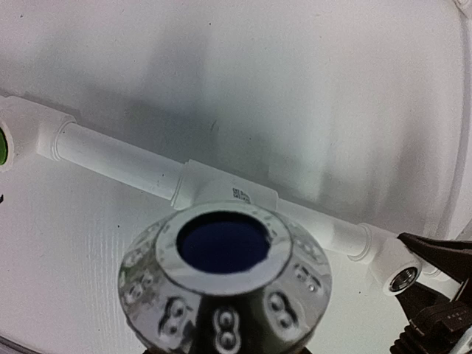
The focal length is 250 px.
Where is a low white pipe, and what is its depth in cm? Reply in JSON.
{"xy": [143, 169], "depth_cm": 14.5}
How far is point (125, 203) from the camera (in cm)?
17.1
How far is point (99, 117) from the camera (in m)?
0.17
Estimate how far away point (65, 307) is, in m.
0.17
